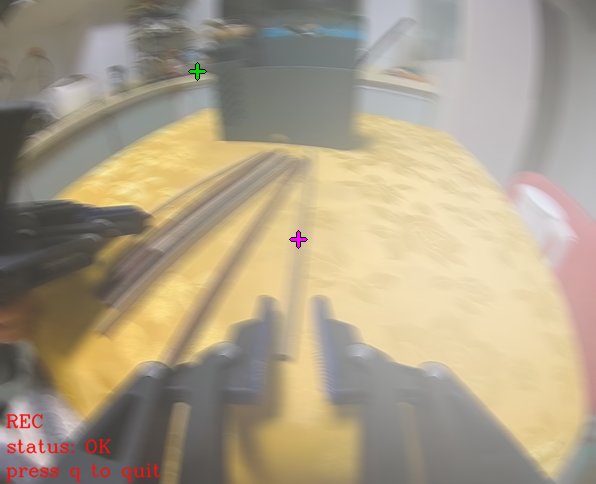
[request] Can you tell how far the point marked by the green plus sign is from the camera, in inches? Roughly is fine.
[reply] 44
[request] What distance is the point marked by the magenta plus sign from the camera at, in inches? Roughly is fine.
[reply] 7
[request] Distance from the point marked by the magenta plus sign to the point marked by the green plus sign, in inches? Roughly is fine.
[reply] 59
